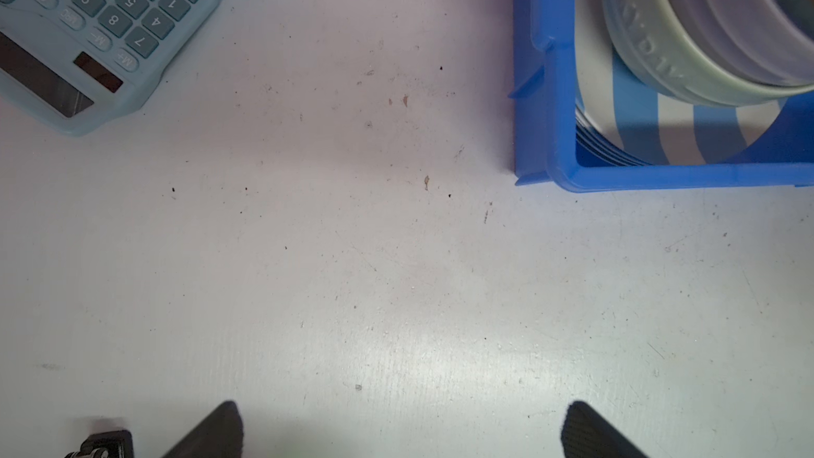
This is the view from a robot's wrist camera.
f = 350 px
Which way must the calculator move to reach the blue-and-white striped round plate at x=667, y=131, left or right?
Right.

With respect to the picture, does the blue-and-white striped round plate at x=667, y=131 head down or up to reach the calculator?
Up.

